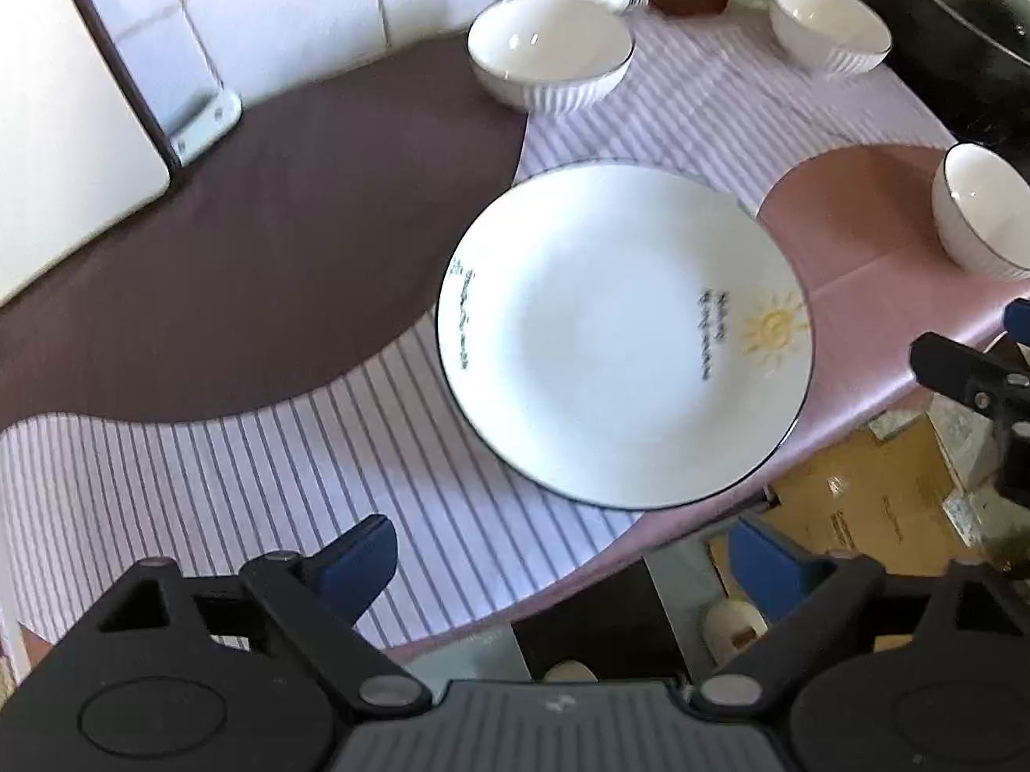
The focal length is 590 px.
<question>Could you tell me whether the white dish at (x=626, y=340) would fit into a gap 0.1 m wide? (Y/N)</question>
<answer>N</answer>
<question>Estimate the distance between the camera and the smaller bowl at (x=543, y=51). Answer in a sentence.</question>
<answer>The estimated depth of the smaller bowl at (x=543, y=51) from the camera is 0.391 m.</answer>
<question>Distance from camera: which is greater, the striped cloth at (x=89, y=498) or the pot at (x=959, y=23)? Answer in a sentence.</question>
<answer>Of the striped cloth at (x=89, y=498) and the pot at (x=959, y=23), the camera is farther from the pot.</answer>
